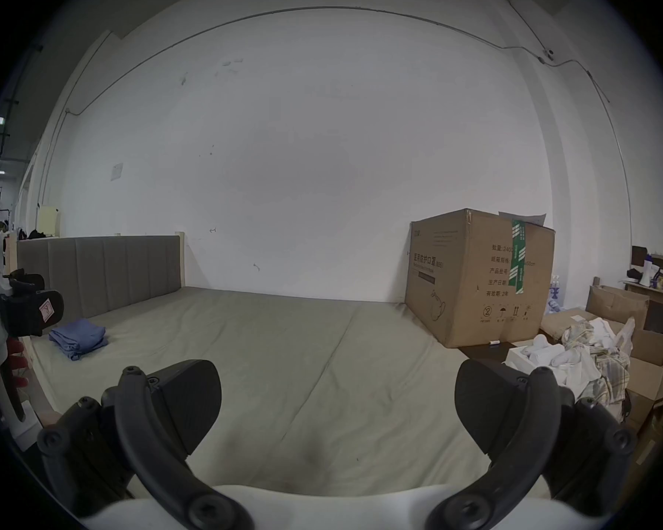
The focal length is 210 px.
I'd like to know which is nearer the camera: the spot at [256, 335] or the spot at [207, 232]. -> The spot at [256, 335]
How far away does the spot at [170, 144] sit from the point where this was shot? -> 119.1 centimetres
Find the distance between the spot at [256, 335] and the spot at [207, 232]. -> 93.7 centimetres
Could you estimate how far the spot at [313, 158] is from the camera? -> 119.8 centimetres
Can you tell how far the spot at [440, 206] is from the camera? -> 119.4 centimetres
